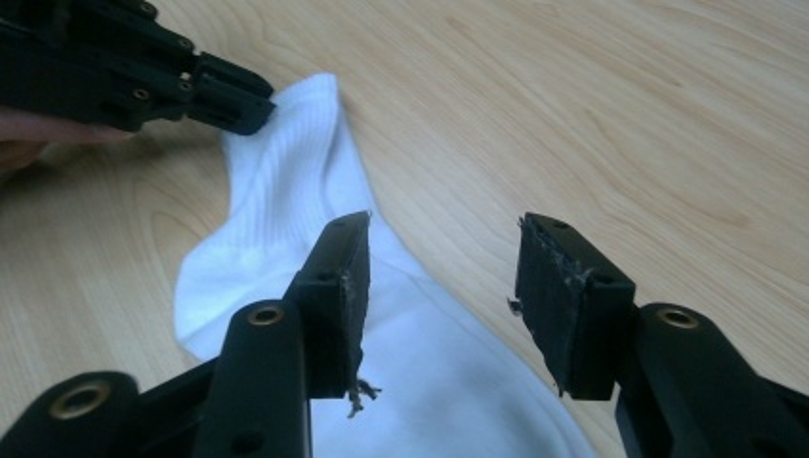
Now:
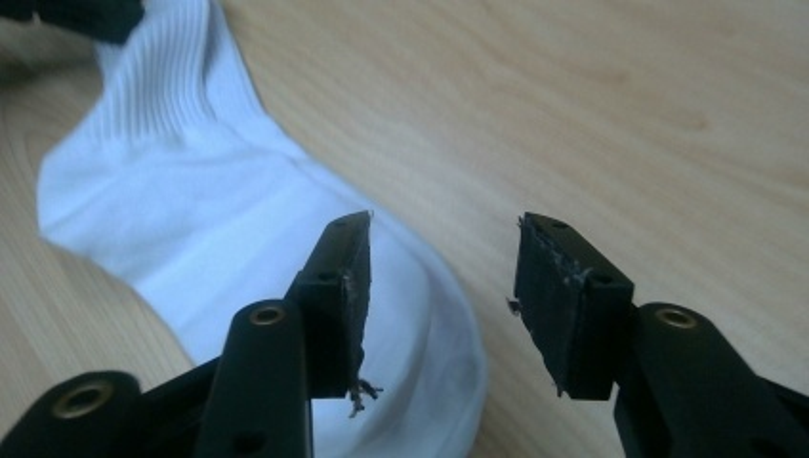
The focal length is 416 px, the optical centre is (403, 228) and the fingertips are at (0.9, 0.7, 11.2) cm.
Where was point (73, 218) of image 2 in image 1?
[209, 328]
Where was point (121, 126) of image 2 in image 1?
[259, 235]
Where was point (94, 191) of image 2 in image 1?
[229, 299]
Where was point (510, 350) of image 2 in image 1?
out of view
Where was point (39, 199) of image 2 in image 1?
[176, 304]
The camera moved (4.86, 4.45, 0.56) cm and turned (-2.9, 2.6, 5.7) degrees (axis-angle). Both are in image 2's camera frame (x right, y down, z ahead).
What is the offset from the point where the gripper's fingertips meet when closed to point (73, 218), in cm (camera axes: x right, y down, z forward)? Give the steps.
Same point in image 1: (209, 328)
Lens distortion: small
Corrected for the turn = (209, 328) rotated by (2.9, -2.6, -5.7) degrees = (198, 328)
Disparity in x = 198 - 73 = 125 px
Pixels from centre = 198 - 403 = -205 px
Depth = (focal length × move right - pixels from centre × move ahead) / disparity = (416 × 4.86 - (-205) × 0.56) / 125 = (2021.76 - (-114.8)) / 125 = 2136.56 / 125 = 17.1 cm
Right of the camera = (x - centre x) × depth / focal length = (73 - 403) × 17.1 / 416 = -13.6 cm
Down from the camera = (y - centre y) × depth / focal length = (218 - 228) × 17.1 / 416 = -0.4 cm
Offset = (right, down, depth) - fingertips = (-13.6, -0.4, 17.1) - (0.9, 0.7, 11.2) = (-14.5, -1.1, 5.9) cm
Between the fingers? no
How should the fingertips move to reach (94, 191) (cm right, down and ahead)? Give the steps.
Same point in image 1: (229, 299)
Lens distortion: small
Corrected for the turn = (229, 299) rotated by (2.9, -2.6, -5.7) degrees = (215, 297)
Disparity in x = 215 - 94 = 121 px
Pixels from centre = 215 - 403 = -188 px
Depth = (focal length × move right - pixels from centre × move ahead) / disparity = (416 × 4.86 - (-188) × 0.56) / 121 = (2021.76 - (-105.28)) / 121 = 2127.04 / 121 = 17.6 cm
Right of the camera ≈ -13.3 cm
Down from the camera ≈ -1.6 cm
Offset = (right, down, depth) - fingertips = (-13.3, -1.6, 17.6) - (0.9, 0.7, 11.2) = (-14.2, -2.3, 6.4) cm
Between the fingers? no
